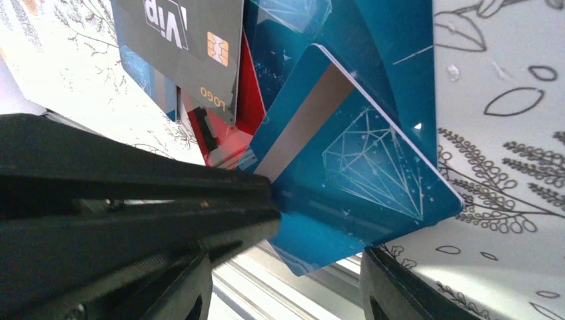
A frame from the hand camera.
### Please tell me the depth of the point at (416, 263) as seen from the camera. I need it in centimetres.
The point at (416, 263) sits about 8 cm away.

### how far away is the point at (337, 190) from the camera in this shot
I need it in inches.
3 in.

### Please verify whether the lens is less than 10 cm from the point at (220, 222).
Yep

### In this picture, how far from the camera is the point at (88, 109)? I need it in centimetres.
About 26 cm from the camera.

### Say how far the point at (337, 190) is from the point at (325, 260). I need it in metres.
I get 0.04 m.

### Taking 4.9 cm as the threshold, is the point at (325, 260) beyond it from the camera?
Yep

